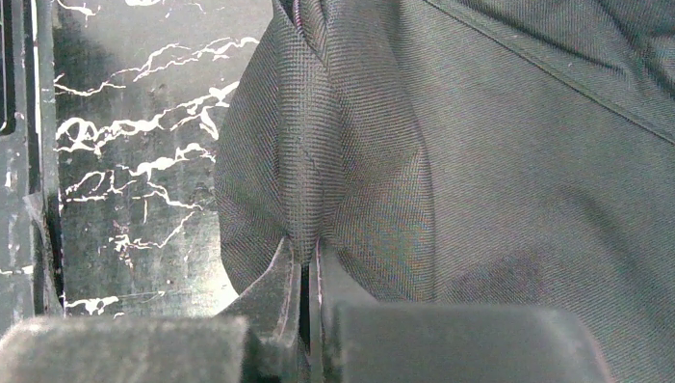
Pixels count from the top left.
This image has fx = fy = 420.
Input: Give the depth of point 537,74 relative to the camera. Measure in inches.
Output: 9 in
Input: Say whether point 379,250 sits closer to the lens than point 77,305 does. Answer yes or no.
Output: yes
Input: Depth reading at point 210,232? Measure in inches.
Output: 12 in
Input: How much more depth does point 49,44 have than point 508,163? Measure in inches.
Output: 5 in
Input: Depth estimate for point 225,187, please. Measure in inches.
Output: 6 in
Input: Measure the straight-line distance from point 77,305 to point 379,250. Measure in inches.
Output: 10 in
